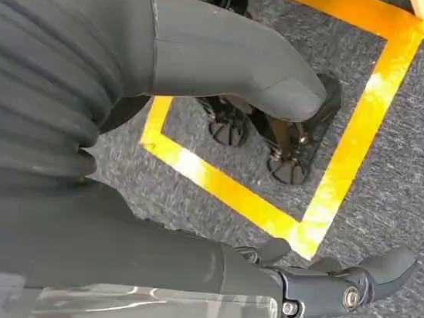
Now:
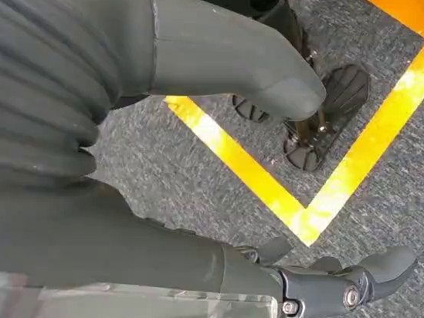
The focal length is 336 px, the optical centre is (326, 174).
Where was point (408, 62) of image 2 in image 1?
[374, 62]
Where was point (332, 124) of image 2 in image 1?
[311, 135]
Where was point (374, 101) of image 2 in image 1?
[348, 105]
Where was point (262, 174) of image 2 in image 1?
[250, 196]
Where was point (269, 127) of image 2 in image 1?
[249, 150]
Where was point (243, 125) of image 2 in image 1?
[223, 152]
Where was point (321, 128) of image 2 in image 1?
[302, 140]
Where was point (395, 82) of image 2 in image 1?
[365, 84]
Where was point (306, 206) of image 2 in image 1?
[300, 220]
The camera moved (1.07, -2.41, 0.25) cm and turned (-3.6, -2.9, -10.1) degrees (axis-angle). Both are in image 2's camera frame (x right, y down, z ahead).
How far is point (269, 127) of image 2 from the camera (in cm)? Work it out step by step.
Match in image 1: (249, 150)
Lens distortion: small
With the camera's turn undone = (249, 150) rotated by (3.6, 2.9, 10.1) degrees = (273, 117)
Disparity in y = 117 - 127 = -10 px
Pixels from centre = 117 - 174 = -57 px
Depth = (focal length * move down - pixels from centre * move ahead) / disparity = (336 * (-2.41) - (-57) * 0.25) / (-10) = (-809.76 - (-14.25)) / (-10) = -795.51 / (-10) = 79.6 cm
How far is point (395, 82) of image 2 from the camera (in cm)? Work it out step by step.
Match in image 1: (365, 84)
Lens distortion: small
With the camera's turn undone = (365, 84) rotated by (3.6, 2.9, 10.1) degrees = (401, 70)
Disparity in y = 70 - 82 = -12 px
Pixels from centre = 70 - 174 = -104 px
Depth = (focal length * move down - pixels from centre * move ahead) / disparity = (336 * (-2.41) - (-104) * 0.25) / (-12) = (-809.76 - (-26)) / (-12) = -783.76 / (-12) = 65.3 cm
